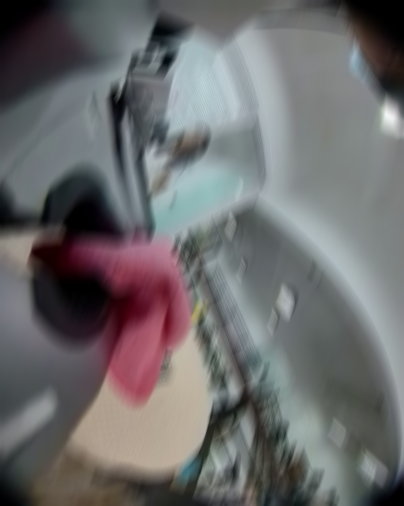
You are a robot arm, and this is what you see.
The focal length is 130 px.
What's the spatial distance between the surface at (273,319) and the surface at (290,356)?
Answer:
2.26 meters.
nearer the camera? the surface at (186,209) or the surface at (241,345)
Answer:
The surface at (186,209).
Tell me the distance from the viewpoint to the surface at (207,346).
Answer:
1.18 meters.
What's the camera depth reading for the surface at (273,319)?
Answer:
5.25 meters.
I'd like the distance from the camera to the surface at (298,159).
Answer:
1.74 meters.
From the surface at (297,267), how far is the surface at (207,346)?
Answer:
4.57 meters.
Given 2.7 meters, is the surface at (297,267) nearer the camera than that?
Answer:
No.
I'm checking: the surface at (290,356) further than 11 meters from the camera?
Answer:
No.
